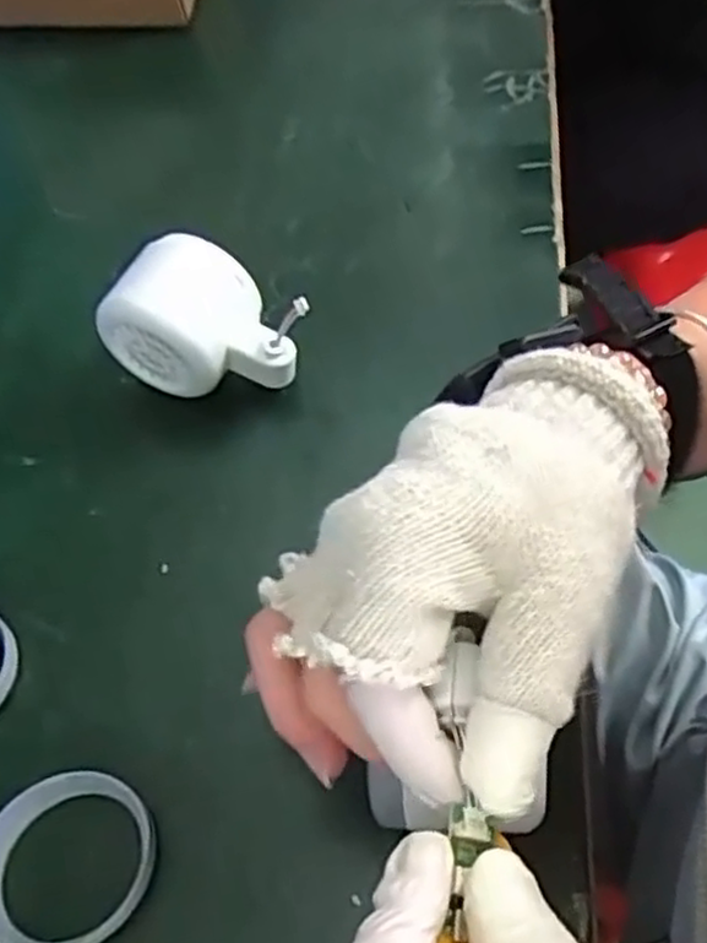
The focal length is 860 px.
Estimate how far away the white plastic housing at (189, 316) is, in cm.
39.0
